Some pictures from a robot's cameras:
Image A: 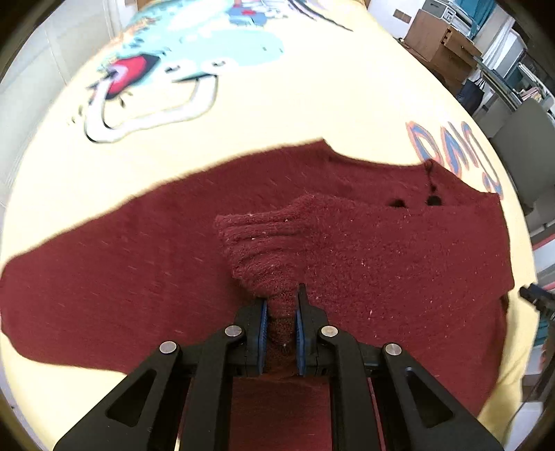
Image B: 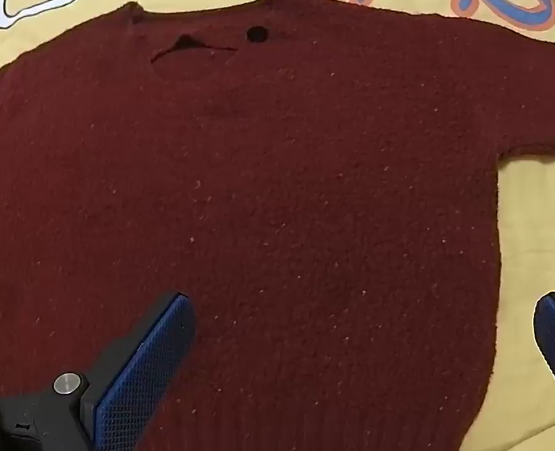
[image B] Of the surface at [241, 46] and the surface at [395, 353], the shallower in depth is the surface at [395, 353].
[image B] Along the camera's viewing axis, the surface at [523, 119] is 30.2 cm out.
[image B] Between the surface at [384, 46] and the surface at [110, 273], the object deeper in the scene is the surface at [384, 46].
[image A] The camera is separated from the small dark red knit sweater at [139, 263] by 14.7 cm.
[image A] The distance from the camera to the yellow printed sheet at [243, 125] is 24.2 cm.
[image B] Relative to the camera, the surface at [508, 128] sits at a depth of 29.9 cm.
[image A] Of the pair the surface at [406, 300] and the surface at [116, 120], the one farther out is the surface at [116, 120].
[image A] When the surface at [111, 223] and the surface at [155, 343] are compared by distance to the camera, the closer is the surface at [155, 343].
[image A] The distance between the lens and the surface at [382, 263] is 16.1 cm.
